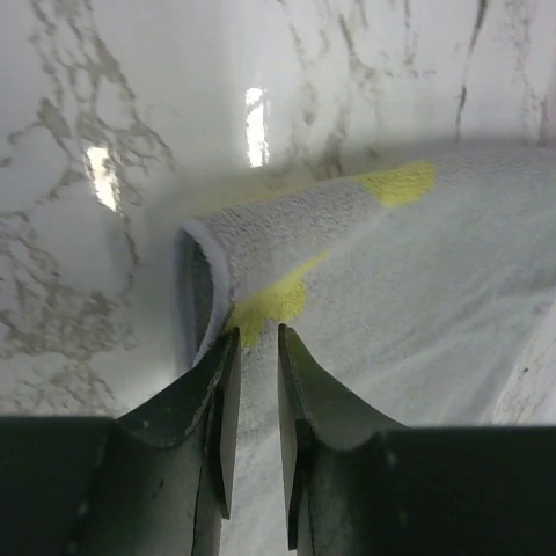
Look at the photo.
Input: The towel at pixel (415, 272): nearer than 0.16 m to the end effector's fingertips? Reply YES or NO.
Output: YES
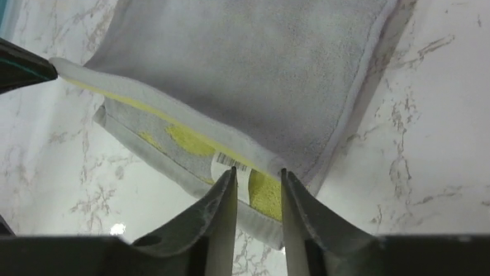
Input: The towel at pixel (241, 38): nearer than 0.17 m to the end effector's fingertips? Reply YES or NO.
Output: YES
